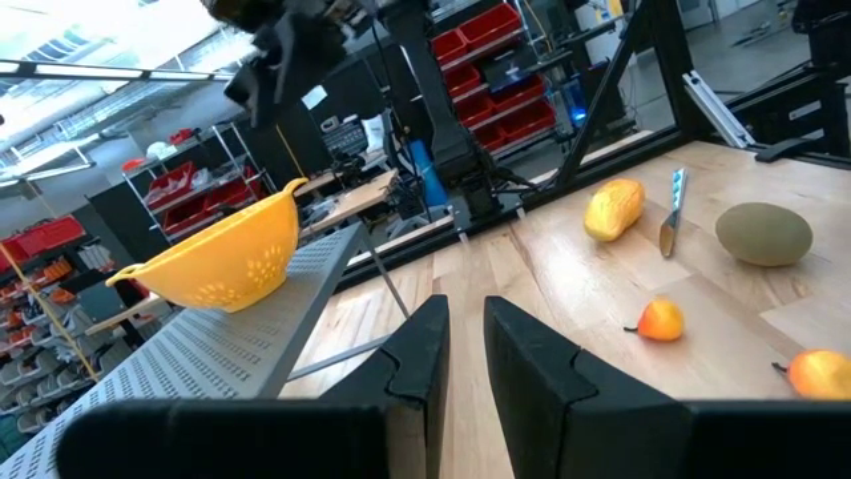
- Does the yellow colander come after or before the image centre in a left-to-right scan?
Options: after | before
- before
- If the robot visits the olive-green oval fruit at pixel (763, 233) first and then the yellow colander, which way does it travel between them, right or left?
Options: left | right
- left
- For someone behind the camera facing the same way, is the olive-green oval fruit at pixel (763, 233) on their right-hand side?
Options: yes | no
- yes
